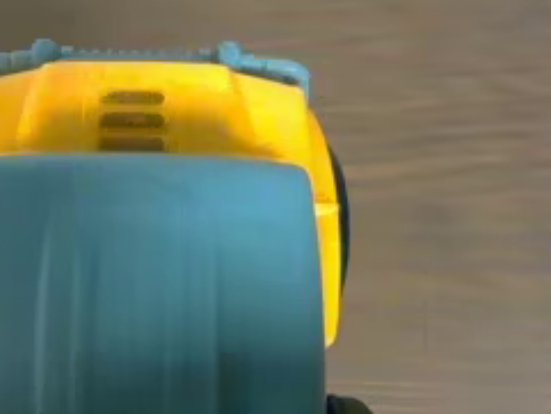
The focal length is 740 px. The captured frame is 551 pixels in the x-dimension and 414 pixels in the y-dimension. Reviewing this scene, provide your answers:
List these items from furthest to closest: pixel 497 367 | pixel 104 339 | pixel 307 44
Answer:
pixel 307 44
pixel 497 367
pixel 104 339

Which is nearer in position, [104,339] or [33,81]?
[104,339]

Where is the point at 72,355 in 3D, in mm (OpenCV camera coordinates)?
(-22, 16, 77)

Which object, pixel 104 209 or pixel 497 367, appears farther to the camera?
pixel 497 367

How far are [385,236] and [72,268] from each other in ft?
0.63

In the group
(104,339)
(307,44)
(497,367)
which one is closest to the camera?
(104,339)

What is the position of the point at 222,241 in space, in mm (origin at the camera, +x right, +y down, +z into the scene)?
(-6, 4, 83)

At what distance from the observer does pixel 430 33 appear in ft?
0.89

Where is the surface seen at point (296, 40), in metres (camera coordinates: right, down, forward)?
(0.006, -0.061, 0.276)

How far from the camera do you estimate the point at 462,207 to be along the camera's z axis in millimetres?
262

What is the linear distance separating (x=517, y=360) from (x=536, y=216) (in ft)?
0.15

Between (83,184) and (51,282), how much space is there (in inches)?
0.45

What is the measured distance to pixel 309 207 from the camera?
8.7 cm

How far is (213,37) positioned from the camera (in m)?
0.28

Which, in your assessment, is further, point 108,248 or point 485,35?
point 485,35

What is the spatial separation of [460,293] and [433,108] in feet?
0.20

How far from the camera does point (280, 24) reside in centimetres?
27.7

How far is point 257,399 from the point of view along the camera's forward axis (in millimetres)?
82

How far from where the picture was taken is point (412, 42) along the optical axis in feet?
0.89

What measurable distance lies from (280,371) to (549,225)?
7.66 inches

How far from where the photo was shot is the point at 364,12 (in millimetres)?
274

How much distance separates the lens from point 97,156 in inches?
3.27

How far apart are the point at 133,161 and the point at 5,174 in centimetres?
1.5
